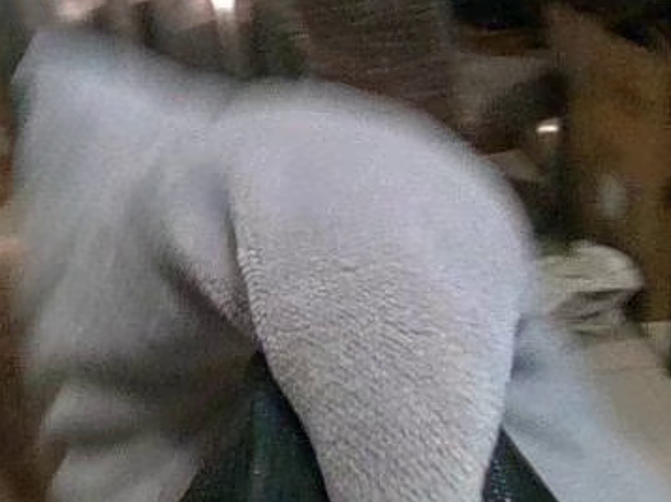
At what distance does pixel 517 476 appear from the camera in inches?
2.59

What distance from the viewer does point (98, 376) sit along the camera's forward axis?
0.134m

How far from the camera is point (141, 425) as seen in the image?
0.126 m

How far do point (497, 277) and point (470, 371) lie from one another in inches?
0.76

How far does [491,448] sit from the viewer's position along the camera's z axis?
0.067 m

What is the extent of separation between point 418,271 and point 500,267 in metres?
0.016

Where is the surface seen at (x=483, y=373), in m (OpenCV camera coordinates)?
(0.014, 0.011, 0.070)

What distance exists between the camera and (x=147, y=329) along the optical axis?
4.65 inches

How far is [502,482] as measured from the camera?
2.54 inches

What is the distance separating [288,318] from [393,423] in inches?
0.63

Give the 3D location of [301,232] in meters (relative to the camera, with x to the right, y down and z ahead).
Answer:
(-0.004, -0.002, 0.084)

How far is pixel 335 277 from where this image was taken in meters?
0.077

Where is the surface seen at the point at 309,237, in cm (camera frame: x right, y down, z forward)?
(-0.3, -0.1, 8.3)

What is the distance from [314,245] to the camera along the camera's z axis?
0.267 ft

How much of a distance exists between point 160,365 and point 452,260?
0.184 feet

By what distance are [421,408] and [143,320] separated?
2.54 inches

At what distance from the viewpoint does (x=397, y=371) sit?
68 mm
